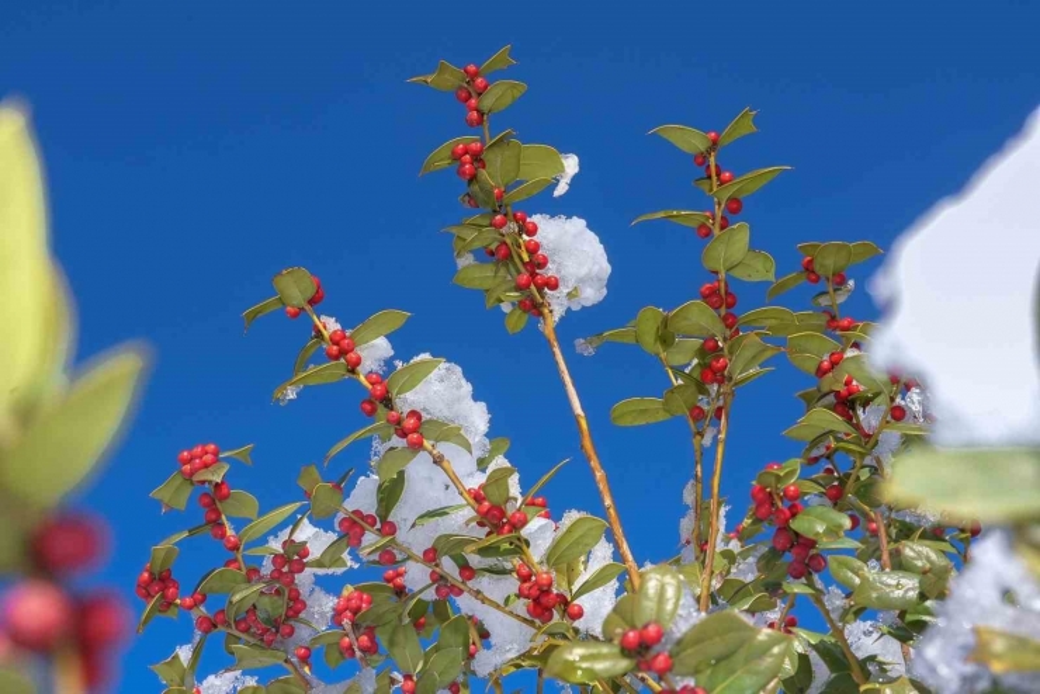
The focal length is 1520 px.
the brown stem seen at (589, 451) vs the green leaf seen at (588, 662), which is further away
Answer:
brown stem
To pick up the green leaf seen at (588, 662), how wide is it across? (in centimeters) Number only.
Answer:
2.2
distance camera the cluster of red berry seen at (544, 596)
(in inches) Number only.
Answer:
42.8
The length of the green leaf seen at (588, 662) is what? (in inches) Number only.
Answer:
1.9
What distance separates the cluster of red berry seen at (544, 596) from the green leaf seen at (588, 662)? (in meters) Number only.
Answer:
0.281
